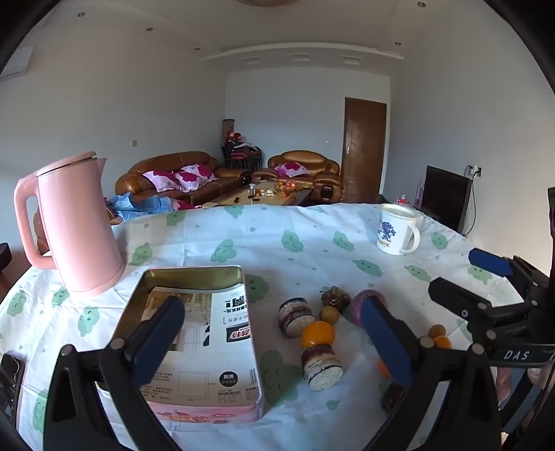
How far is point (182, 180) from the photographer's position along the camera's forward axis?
2479 millimetres

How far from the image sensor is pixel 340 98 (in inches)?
135.79

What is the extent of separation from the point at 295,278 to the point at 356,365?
0.585 ft

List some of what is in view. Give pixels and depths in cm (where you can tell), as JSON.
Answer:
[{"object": "orange fruit", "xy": [383, 368]}, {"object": "dark fruit", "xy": [392, 396], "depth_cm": 13.2}, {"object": "purple round fruit", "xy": [357, 305]}]

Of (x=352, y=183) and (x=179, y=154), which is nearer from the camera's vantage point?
(x=179, y=154)

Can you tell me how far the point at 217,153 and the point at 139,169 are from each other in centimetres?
220.0

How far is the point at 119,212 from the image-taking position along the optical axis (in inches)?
40.74

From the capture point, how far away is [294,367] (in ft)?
0.645

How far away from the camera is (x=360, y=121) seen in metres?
3.548

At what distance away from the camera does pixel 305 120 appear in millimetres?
3822

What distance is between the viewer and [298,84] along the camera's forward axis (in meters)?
3.526

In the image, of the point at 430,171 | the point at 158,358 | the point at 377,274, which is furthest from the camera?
the point at 430,171

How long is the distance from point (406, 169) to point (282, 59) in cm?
308.5

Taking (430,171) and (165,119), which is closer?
(430,171)

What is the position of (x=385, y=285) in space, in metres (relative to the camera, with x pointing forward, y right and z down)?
(0.323, 0.198, 0.084)

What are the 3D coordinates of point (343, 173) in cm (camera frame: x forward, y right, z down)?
(406.0, 148.5, -132.3)

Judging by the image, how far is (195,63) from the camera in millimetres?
2752

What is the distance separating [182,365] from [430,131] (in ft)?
9.458
